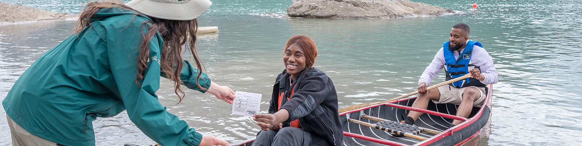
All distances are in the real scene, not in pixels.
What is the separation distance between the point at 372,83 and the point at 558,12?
35.3m

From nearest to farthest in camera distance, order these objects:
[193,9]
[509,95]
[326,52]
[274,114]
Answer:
[193,9] < [274,114] < [509,95] < [326,52]

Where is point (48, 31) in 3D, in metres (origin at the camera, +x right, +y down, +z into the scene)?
(-12.06, -2.04, 21.01)

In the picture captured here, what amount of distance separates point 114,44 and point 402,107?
5.03 m

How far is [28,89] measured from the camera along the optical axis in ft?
6.32

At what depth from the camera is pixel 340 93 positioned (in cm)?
825

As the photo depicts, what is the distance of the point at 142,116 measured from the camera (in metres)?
1.88

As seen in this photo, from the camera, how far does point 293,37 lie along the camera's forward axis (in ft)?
12.2

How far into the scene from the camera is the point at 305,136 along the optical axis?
361 cm

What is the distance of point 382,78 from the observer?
970 centimetres

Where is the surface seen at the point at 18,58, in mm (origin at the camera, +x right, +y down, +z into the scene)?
(-7975, -433, 12316)

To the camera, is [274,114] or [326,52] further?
[326,52]

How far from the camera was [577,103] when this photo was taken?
7.67 metres

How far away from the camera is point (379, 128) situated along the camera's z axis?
5.57m

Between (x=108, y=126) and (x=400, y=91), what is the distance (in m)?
5.30

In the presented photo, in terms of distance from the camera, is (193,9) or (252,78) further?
(252,78)

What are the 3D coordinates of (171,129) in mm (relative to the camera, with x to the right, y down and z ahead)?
(-548, 260, 1957)

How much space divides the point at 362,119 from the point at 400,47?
9.49m

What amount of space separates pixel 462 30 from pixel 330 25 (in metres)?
17.5

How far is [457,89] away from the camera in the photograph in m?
6.40

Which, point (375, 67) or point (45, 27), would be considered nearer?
point (375, 67)

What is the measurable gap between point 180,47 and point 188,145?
0.54 metres

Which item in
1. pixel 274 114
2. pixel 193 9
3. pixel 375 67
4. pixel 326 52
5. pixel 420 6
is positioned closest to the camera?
pixel 193 9
